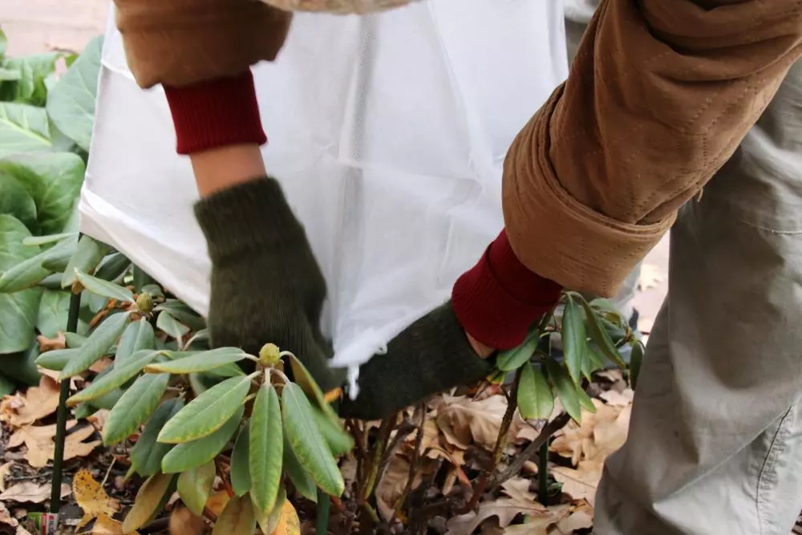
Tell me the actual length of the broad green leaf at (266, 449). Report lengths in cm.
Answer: 10.1
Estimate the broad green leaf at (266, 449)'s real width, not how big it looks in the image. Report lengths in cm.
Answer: 2.4
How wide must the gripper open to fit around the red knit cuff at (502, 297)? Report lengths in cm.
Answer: 8.0
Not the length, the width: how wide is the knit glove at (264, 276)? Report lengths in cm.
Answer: 9.3
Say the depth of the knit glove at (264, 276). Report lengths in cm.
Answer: 96.4
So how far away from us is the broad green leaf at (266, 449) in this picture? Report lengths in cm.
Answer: 87.2
